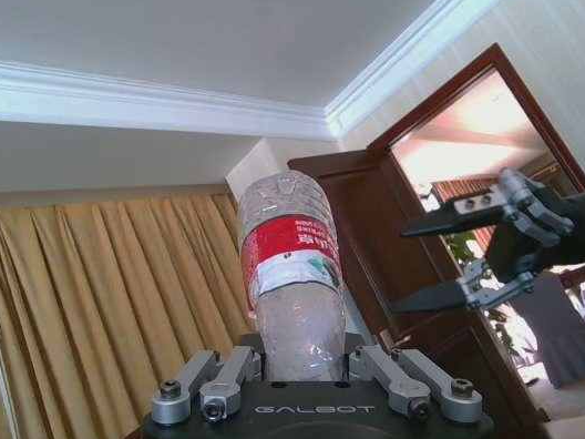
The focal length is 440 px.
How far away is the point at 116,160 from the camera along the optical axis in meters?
2.164

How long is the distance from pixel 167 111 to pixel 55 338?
1247mm

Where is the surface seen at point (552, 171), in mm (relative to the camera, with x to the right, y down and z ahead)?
(1253, -231, 2148)

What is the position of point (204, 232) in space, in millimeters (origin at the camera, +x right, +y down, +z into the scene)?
(-620, 91, 3047)

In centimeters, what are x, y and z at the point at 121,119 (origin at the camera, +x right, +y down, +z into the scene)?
(-76.0, -44.4, 192.9)

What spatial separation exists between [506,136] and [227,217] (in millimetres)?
1888

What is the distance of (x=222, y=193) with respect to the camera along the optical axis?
10.883 ft

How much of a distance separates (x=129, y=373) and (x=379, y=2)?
2.295 meters

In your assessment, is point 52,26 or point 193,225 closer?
point 52,26

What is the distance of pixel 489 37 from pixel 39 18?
6.913ft

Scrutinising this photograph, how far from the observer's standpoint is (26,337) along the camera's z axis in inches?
78.08

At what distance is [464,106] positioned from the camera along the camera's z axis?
254.1 centimetres

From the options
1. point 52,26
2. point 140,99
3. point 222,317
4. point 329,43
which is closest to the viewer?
point 52,26

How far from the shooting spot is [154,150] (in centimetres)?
221.2

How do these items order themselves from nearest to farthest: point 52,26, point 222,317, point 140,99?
point 52,26 < point 140,99 < point 222,317

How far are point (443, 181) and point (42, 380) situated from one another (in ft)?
8.030

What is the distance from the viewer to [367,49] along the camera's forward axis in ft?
8.609

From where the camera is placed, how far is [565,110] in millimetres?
2143

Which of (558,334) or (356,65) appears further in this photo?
(356,65)

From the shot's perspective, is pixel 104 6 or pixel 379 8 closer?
pixel 104 6

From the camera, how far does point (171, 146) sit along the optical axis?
2.241 metres

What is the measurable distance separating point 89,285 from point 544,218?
2.439 metres

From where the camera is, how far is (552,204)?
0.975ft
